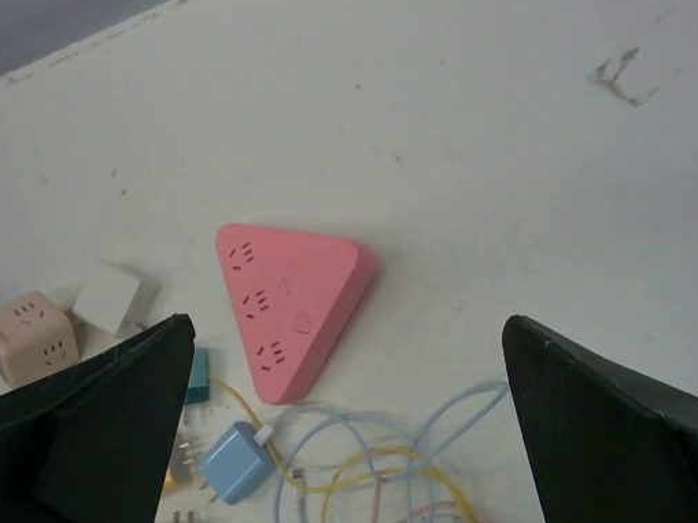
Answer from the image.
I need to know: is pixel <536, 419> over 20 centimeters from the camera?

No

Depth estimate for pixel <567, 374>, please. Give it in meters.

It's roughly 0.104 meters from the lens.

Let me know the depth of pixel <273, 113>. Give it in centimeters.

49.1 centimeters, roughly.

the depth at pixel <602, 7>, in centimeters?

42.2 centimeters.

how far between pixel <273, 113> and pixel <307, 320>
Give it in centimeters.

Straight line: 20.9 centimeters.

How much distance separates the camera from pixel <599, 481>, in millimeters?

90 millimeters from the camera.

